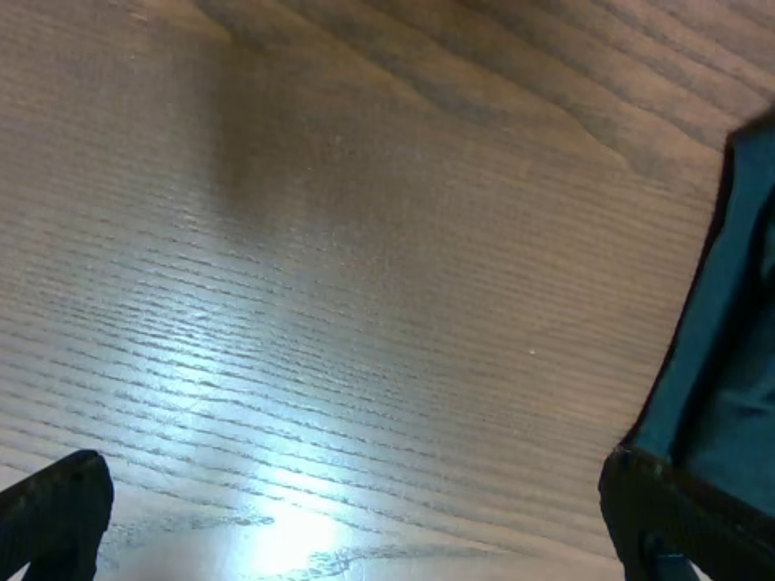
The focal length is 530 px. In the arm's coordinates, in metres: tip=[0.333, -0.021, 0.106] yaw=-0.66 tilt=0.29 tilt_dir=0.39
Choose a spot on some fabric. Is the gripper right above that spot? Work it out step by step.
Fabric: pixel (758, 417)
Going straight down, the gripper lands at: (312, 317)
Gap right in the picture ≈ 0.209 m
Gap up in the picture ≈ -0.053 m
Picture right, in the arm's axes = (cos(yaw), sin(yaw)) = (cos(-0.66), sin(-0.66)) = (0.790, -0.613)
Picture up, in the arm's axes = (-sin(yaw), cos(yaw)) = (0.613, 0.790)
Move = gap right × picture right + gap up × picture up = 0.209 × (0.790, -0.613) + (-0.053) × (0.613, 0.790) = (0.133, -0.170) m
New position = tip + move = (0.333, -0.021) + (0.133, -0.170) = (0.466, -0.191) m
Distance to move = √(0.133² + (-0.170)²) = 0.216 m
Lined up (within 0.02 m)? 0.216 ≥ 0.02, so no
